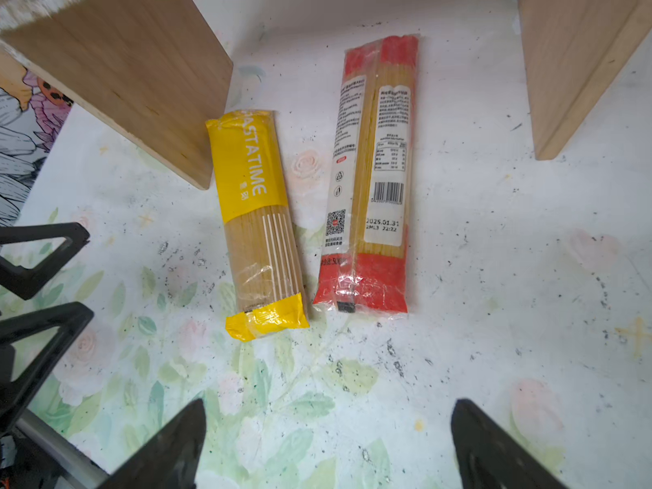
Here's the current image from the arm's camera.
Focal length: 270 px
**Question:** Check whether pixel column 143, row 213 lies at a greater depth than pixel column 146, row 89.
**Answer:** yes

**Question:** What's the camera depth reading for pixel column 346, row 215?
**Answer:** From the lens, pixel column 346, row 215 is about 0.264 meters away.

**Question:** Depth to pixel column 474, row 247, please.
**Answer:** Looking through the camera, pixel column 474, row 247 is about 0.249 meters away.

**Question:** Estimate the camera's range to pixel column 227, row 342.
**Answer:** The camera is separated from pixel column 227, row 342 by 0.299 meters.

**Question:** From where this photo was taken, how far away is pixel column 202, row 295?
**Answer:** Looking through the camera, pixel column 202, row 295 is about 0.327 meters away.

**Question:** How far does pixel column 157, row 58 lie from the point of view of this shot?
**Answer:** The image puts pixel column 157, row 58 at a depth of 0.306 meters.

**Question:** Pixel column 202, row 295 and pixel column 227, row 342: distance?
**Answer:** In the real scene, pixel column 202, row 295 and pixel column 227, row 342 are separated by 0.065 meters, point to point.

